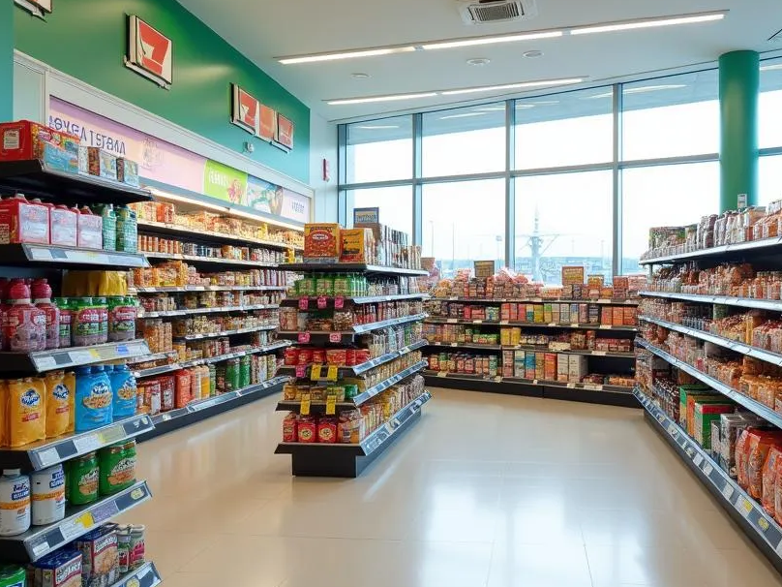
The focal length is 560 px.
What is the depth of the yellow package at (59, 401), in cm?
209.4
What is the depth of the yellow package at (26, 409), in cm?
196.3
